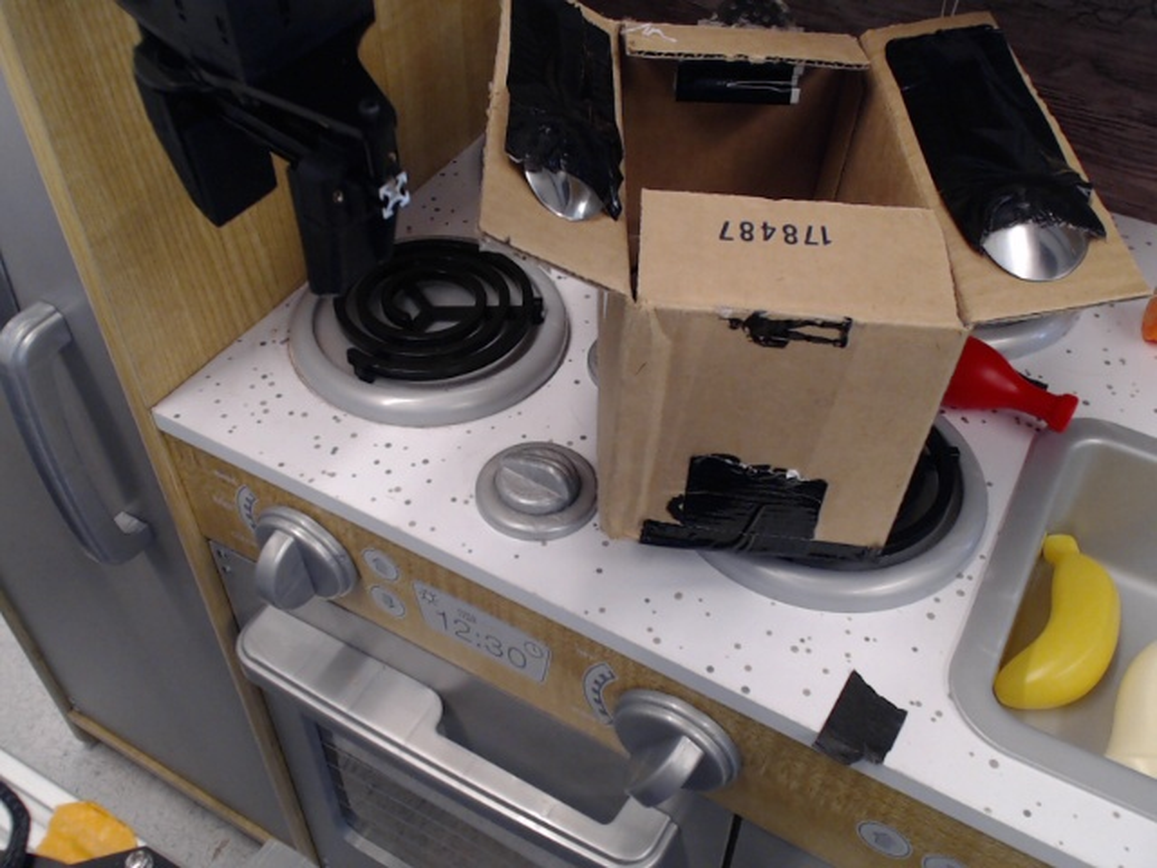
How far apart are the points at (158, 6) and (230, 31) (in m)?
0.051
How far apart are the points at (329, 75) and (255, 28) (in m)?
0.021
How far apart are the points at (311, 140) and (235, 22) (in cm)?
3.7
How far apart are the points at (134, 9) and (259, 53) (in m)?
0.054
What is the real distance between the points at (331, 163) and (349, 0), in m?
0.046
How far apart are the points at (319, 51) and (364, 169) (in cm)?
3.4
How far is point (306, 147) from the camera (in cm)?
29.3
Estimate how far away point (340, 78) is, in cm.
28.2
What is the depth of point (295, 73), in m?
0.283
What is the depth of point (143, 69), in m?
0.310
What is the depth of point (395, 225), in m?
0.318
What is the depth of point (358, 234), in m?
0.317
